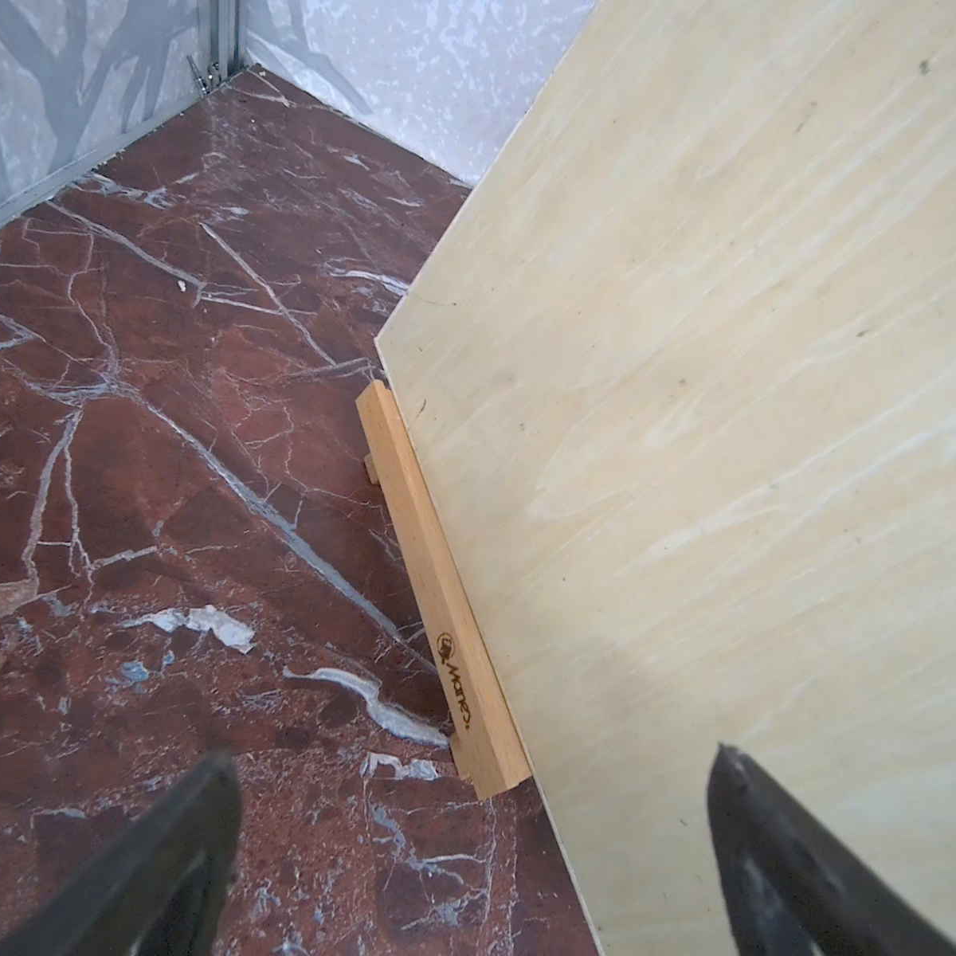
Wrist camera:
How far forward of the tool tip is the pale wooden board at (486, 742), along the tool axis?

87 millimetres

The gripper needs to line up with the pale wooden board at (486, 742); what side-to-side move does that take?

right 7 millimetres

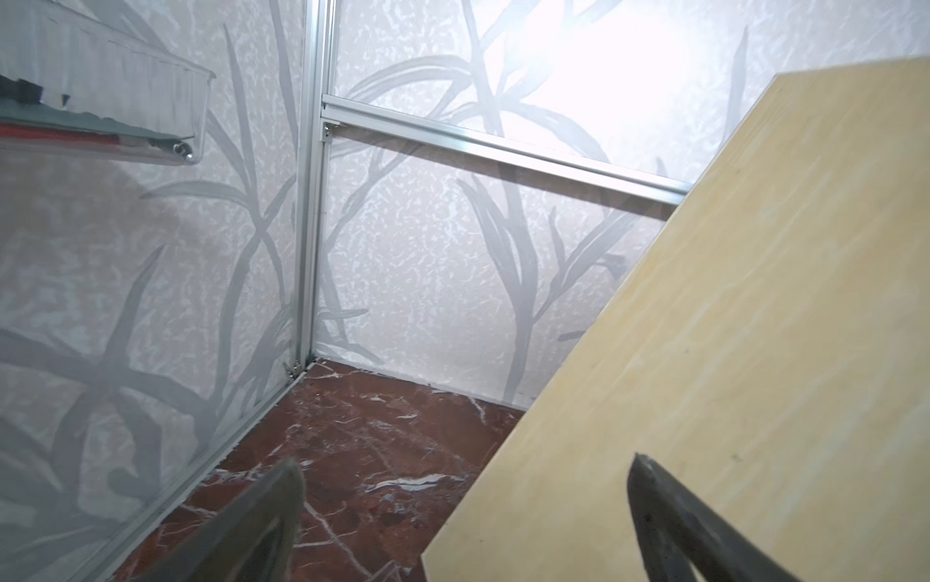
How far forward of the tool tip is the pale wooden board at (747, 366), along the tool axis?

76 millimetres

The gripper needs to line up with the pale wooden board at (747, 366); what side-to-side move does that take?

right 153 millimetres

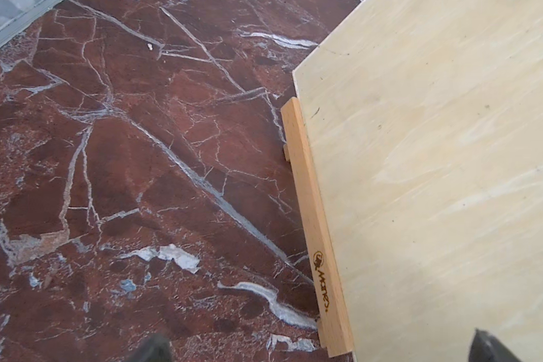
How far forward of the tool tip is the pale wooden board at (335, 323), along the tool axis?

92 millimetres

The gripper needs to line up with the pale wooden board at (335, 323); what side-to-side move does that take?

right 12 millimetres

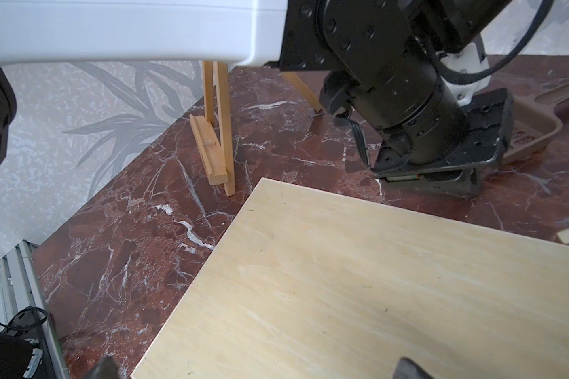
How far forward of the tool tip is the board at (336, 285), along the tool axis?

165 millimetres

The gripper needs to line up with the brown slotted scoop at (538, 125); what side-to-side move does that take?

right 315 millimetres

